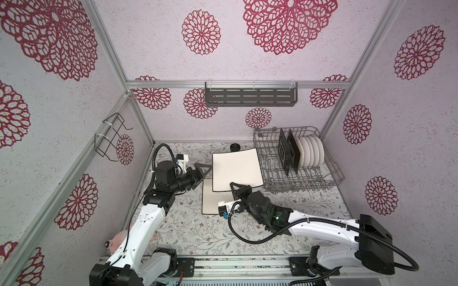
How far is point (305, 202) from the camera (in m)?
0.947
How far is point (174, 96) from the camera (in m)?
1.017
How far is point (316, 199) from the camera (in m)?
0.963
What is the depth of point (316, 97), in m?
1.035
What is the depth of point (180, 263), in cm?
75.6
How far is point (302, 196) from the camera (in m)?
0.976
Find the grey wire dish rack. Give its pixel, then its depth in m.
(296, 159), 0.981 m
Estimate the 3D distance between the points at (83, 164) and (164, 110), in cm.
55.7
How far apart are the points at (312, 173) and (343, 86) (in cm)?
50.2
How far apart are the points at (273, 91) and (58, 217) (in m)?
1.051
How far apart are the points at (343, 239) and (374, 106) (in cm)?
69.3
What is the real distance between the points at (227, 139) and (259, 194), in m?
0.750
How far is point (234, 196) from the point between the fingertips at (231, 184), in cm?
9.4
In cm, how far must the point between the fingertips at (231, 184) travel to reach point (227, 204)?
11.5
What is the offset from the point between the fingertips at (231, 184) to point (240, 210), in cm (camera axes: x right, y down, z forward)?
3.1, 7.9, -10.7
